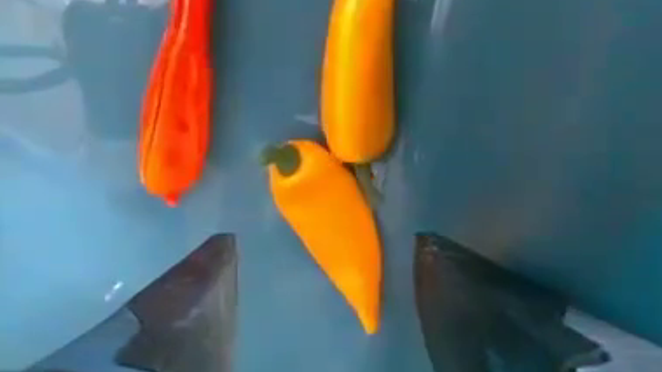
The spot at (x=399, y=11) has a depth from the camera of 0.11 metres.
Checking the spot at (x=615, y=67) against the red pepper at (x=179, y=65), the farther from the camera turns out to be the red pepper at (x=179, y=65).
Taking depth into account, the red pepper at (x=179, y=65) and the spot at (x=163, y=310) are 0.06 metres apart.
